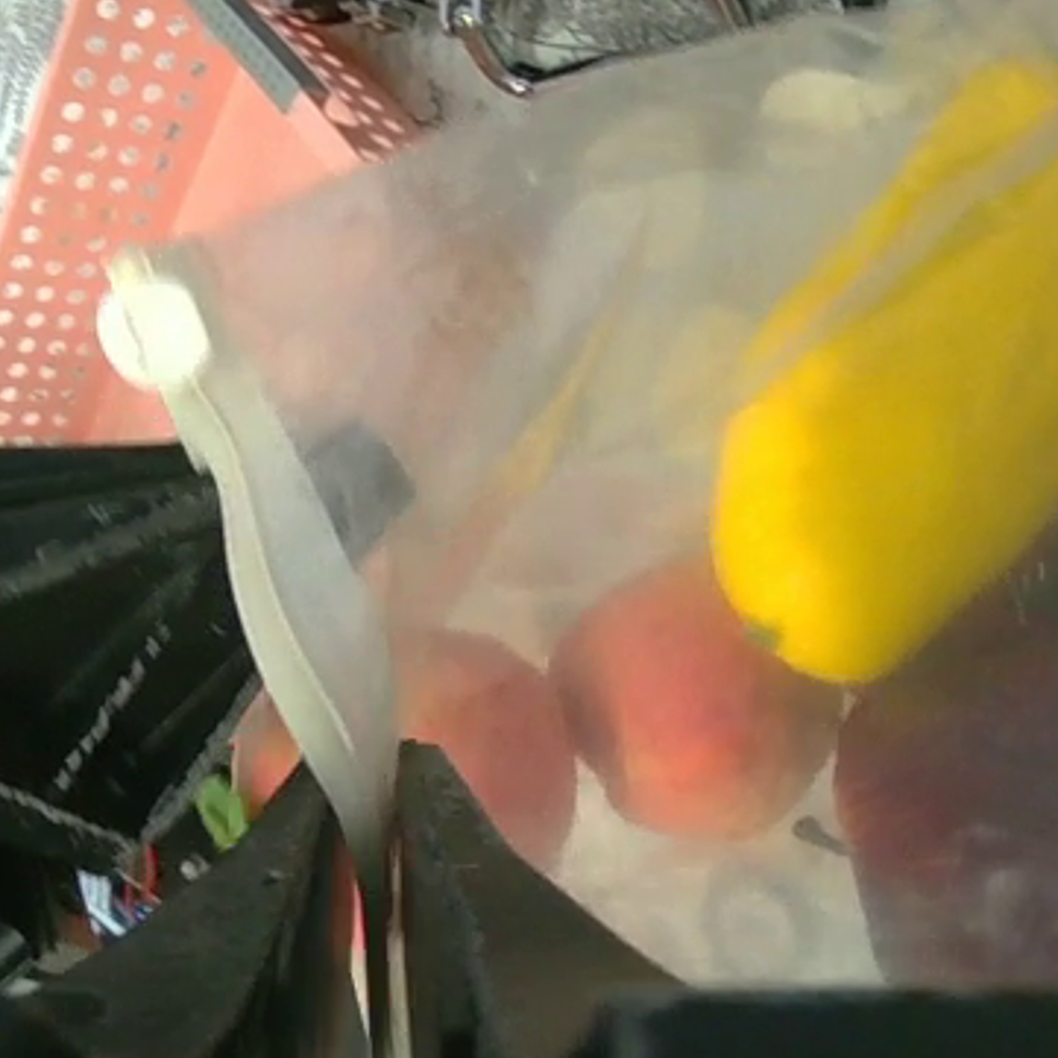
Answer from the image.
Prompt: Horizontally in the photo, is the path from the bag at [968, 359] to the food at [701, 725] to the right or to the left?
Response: left

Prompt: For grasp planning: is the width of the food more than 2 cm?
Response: yes

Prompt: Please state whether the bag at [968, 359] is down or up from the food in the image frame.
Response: up

